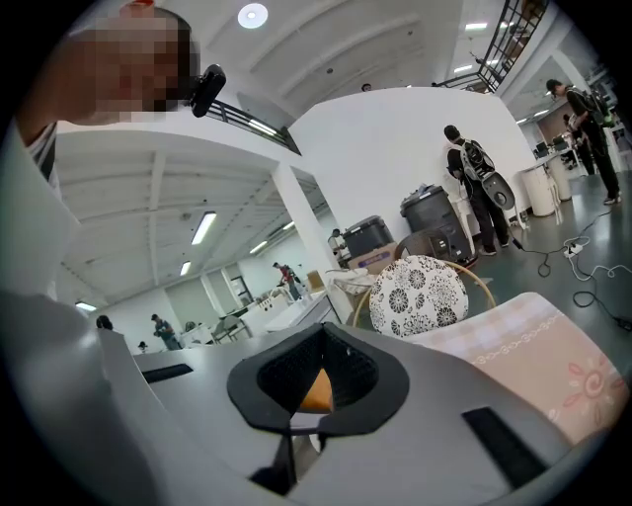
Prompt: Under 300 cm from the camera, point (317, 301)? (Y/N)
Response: Y

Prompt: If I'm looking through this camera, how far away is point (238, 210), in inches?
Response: 116.2 in

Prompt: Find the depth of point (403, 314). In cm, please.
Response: 55.8 cm

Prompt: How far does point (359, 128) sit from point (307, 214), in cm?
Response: 178.9 cm

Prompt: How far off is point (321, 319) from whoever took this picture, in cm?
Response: 154.2 cm

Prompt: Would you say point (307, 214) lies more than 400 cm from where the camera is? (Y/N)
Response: N

